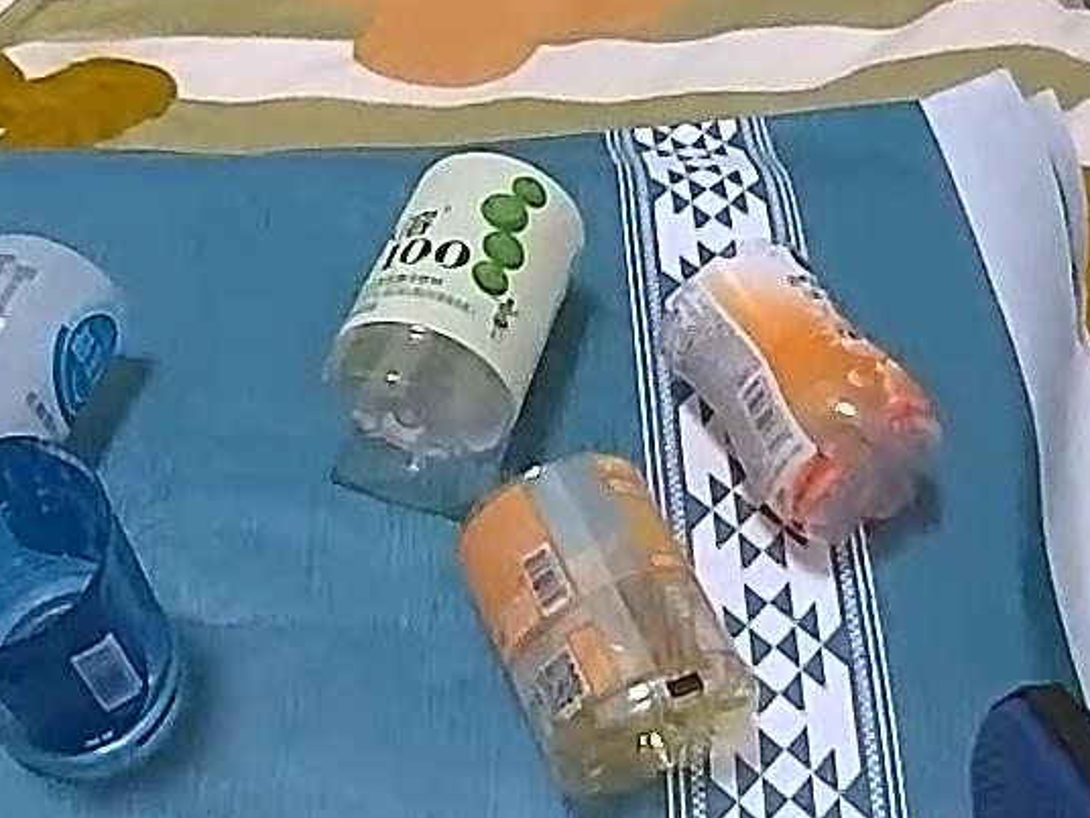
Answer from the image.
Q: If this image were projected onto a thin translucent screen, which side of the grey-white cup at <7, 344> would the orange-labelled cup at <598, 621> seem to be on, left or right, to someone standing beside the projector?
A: right
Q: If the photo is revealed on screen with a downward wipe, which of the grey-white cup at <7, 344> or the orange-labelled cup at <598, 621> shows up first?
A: the grey-white cup
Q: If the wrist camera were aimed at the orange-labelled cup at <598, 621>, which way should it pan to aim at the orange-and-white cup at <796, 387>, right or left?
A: right
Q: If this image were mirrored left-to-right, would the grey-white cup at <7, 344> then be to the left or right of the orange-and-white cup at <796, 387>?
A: right
